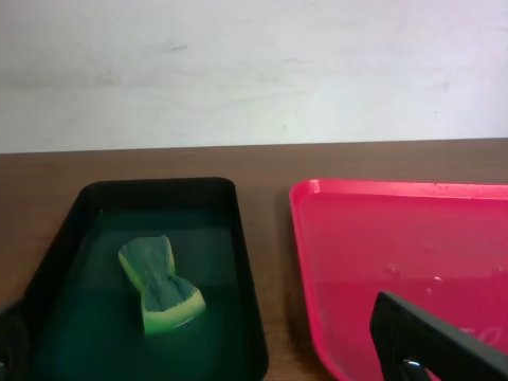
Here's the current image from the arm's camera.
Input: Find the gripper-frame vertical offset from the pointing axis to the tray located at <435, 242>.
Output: Down by 14.3 centimetres
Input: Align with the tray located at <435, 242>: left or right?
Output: Right
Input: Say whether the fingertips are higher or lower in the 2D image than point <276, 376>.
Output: Higher
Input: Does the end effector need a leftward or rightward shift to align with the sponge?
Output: Left
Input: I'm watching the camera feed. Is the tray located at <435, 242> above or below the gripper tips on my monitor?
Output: Above
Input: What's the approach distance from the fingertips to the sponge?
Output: 14.6 centimetres
